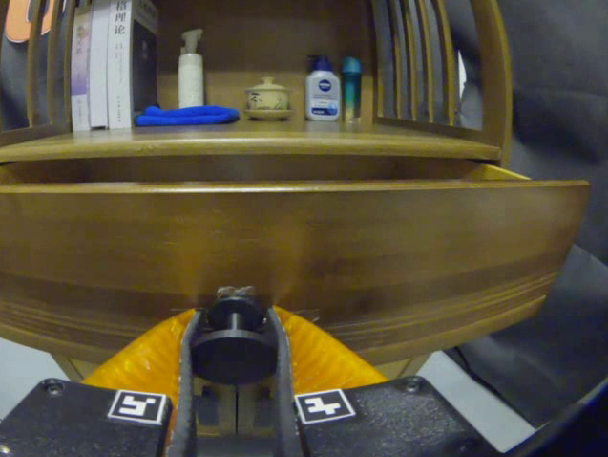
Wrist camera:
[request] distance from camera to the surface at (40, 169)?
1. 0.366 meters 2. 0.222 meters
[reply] 2
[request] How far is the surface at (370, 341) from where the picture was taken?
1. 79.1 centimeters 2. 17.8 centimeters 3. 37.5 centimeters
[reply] 2
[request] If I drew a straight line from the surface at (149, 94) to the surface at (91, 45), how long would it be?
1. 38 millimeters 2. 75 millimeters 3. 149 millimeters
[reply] 3
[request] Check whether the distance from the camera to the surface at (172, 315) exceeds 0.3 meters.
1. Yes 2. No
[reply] 2
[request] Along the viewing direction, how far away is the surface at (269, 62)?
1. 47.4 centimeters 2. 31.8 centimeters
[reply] 1
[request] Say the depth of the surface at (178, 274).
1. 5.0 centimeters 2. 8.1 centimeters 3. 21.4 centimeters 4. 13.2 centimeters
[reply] 4
